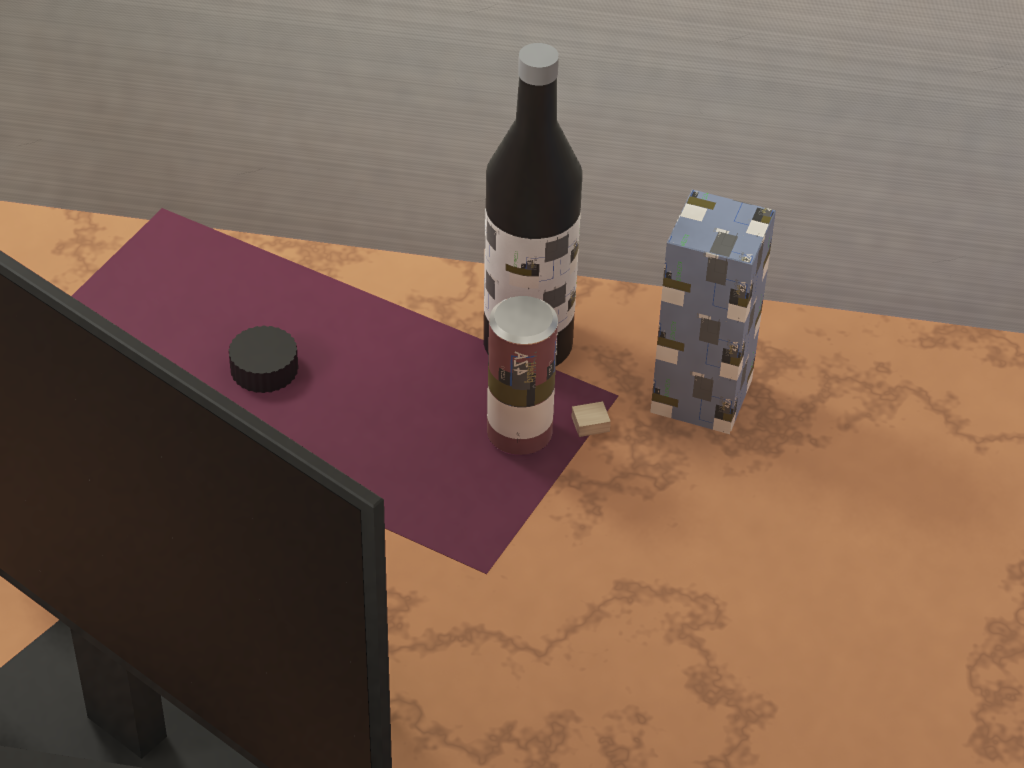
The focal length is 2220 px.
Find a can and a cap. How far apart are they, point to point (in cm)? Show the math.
Can: at (521, 375), depth: about 171.9 cm
Cap: at (263, 359), depth: about 182.8 cm
Gap across the image: about 21.2 cm
Depth gap = 182.8 - 171.9 = 10.9 cm
Distance = sqrt(gap across the image^2 + depth gap^2) = sqrt(21.2^2 + 10.9^2) = 23.8 cm
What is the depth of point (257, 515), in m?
1.219
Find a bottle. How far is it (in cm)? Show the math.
Pixel: (534, 203)
Opposite edges: (486, 200), (580, 206)
Apparent size = sqrt((580 - 486)^2 + (206 - 200)^2) = 94 px
Physical size: about 7.4 cm
Distance from the camera = focal length * physical size / apparent size = 2220 * 7.4 / 94 = 174.8 cm
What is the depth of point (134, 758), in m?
1.568
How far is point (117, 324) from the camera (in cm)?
188.6
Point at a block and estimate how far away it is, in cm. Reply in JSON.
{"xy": [591, 419], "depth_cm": 180.3}
